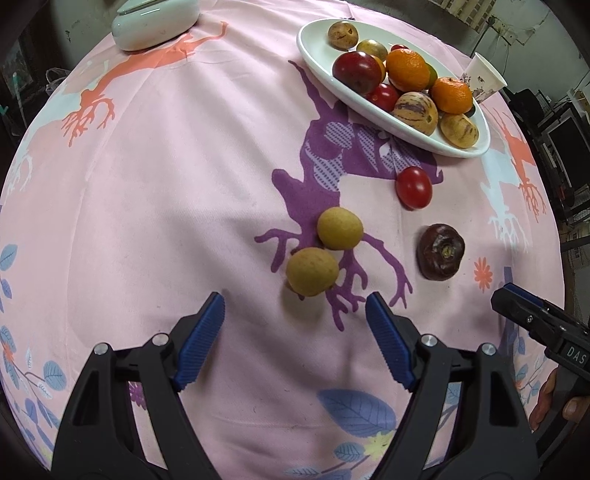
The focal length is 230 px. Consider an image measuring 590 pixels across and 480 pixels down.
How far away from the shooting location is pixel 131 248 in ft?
0.399

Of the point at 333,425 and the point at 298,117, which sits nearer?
the point at 333,425

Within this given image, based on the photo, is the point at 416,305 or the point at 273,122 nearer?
the point at 416,305

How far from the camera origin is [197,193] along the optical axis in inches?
5.49

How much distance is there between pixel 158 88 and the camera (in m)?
0.160

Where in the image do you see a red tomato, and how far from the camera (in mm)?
[414, 186], 144 mm

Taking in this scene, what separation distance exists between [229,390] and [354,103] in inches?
8.54

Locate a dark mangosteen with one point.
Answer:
[440,252]

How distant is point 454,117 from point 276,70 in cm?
18.5

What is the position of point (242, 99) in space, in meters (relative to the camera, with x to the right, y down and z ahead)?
(-0.045, -0.116, 0.166)

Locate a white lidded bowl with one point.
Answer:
[155, 23]

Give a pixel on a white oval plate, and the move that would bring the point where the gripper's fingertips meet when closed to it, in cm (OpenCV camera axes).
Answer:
(320, 40), offset (3.2, -27.3, 7.1)

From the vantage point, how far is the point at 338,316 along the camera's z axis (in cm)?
13.3

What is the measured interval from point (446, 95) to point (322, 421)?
28.8 centimetres

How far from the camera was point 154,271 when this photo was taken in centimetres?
12.1

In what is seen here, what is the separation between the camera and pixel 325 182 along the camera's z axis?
156mm

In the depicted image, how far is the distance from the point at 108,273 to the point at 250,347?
10.7 cm

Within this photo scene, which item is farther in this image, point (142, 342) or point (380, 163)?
point (380, 163)

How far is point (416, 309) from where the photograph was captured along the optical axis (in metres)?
0.141

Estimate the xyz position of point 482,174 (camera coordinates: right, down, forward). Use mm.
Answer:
(226, -73, 196)

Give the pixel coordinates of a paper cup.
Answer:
[481,78]

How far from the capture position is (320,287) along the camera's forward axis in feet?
0.394
